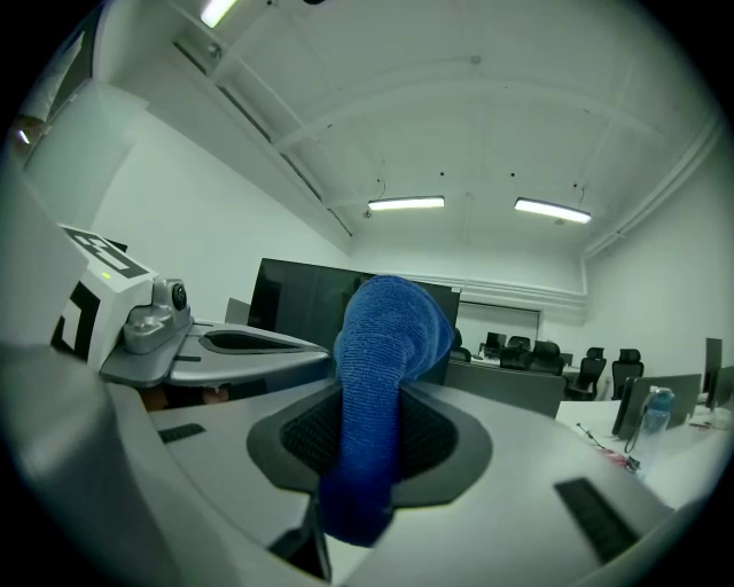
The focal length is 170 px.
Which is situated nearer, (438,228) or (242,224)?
(242,224)

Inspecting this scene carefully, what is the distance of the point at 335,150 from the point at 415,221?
208.0 cm

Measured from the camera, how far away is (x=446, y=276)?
3.033 meters

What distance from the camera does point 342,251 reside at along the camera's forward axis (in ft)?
13.403

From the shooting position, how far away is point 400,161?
2260mm

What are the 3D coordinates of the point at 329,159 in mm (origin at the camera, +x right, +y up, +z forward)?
(-650, 2130, 2321)

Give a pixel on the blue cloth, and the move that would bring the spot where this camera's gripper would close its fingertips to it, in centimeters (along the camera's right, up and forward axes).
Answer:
(383,344), offset (1.4, 2.6, -1.7)

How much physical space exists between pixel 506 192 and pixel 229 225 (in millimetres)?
4073

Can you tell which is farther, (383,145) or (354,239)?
(354,239)

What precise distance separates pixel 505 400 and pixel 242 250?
2859mm

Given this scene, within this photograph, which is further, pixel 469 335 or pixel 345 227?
pixel 345 227

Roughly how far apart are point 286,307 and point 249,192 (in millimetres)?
2563

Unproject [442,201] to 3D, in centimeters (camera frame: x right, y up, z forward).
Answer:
(99.3, 128.4, 214.1)

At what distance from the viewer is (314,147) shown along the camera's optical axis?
7.269ft

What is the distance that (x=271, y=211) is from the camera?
2.338 metres

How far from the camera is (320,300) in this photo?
46.9 centimetres

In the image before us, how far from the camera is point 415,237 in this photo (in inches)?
141.45

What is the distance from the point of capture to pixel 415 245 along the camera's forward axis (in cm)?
357.0
